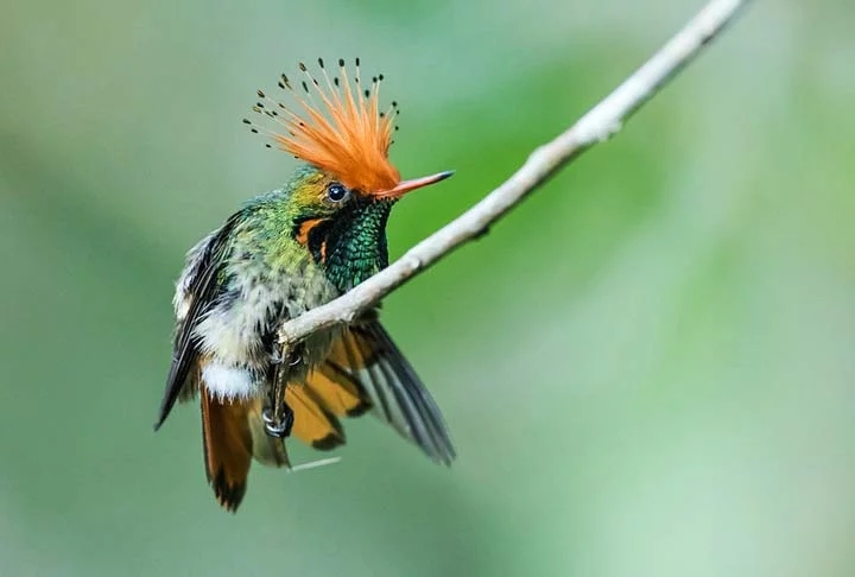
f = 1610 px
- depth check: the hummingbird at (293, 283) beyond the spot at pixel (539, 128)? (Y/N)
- N
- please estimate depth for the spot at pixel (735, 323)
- 10.6 in or so.
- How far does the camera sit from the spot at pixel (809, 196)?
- Roughly 9.9 in.
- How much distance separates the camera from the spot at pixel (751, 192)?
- Depth: 10.2 in.
